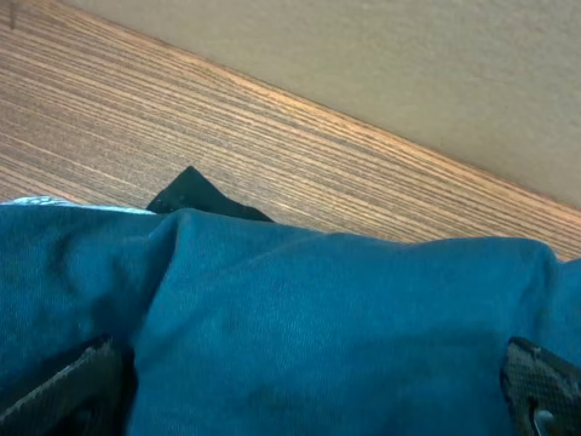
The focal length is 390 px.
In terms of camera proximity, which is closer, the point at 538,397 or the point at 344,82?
the point at 538,397

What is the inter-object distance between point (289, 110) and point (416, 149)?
68 millimetres

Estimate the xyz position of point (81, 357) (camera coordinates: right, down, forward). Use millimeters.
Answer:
(-43, 29, 83)

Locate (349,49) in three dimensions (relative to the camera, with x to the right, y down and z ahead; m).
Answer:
(0.026, -0.074, 0.170)

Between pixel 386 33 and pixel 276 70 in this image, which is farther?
pixel 276 70

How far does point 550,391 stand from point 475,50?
0.122m

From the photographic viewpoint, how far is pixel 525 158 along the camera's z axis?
17.2cm

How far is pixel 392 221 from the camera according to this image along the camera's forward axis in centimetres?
17.5

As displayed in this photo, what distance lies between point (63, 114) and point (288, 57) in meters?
0.111

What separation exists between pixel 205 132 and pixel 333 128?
6.3cm

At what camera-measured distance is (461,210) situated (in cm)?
18.0

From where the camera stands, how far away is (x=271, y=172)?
0.604ft

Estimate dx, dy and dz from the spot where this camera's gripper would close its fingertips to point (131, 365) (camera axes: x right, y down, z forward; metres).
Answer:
(-0.044, 0.002, 0.002)

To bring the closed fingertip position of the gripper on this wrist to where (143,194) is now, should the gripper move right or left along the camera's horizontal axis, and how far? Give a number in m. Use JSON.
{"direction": "left", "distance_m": 0.069}

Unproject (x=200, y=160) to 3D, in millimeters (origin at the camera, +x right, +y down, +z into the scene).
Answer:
(-41, -27, 185)

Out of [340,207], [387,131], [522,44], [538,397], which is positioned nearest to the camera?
[538,397]

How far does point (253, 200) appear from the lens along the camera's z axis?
17.6 cm

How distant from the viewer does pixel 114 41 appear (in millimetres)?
220

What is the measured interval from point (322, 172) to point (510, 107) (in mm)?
85

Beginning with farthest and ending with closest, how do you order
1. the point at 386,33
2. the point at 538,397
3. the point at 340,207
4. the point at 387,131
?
the point at 387,131 → the point at 340,207 → the point at 386,33 → the point at 538,397

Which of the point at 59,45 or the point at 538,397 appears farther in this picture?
the point at 59,45

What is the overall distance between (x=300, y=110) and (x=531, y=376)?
15.9 cm

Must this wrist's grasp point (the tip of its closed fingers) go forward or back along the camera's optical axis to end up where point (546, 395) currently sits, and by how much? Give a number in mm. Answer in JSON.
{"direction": "back", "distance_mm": 20}

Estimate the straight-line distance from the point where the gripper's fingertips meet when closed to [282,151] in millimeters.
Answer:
116

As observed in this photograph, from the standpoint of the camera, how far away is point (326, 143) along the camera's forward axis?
194 mm

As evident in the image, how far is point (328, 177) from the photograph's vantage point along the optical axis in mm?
184

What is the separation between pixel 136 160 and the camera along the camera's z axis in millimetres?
183
